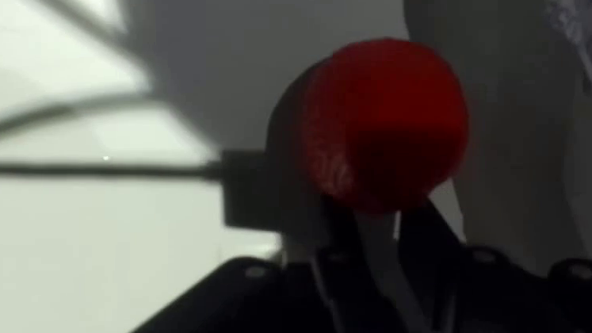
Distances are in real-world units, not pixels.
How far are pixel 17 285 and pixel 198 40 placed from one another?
109 mm

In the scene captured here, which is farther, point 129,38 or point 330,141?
point 129,38

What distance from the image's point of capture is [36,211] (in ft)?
0.615

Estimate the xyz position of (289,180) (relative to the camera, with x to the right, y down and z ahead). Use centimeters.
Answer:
(-0.2, 0.4, 18.6)

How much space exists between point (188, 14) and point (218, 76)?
0.065 ft

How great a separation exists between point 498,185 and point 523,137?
17 mm

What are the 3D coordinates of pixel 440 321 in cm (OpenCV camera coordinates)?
(3.4, 3.7, 14.0)

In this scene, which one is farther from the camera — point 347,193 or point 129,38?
point 129,38

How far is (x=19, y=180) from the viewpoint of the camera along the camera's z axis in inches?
7.20

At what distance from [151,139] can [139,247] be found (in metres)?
0.040

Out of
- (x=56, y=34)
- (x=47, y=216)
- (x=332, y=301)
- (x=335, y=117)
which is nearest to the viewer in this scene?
(x=332, y=301)

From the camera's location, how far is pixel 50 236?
0.192 m

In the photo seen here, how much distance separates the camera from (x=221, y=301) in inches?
4.34

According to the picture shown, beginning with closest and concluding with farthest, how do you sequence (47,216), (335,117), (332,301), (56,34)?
(332,301), (335,117), (56,34), (47,216)

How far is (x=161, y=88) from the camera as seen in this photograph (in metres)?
0.172

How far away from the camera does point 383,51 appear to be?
137 mm

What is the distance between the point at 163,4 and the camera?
0.162 metres

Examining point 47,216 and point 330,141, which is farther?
point 47,216

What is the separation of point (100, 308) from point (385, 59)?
0.136m

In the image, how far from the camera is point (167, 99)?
0.174 meters

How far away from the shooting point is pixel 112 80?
17.1cm

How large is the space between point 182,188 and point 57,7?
0.215 feet

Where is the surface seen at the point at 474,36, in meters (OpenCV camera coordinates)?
(0.051, -0.038, 0.169)
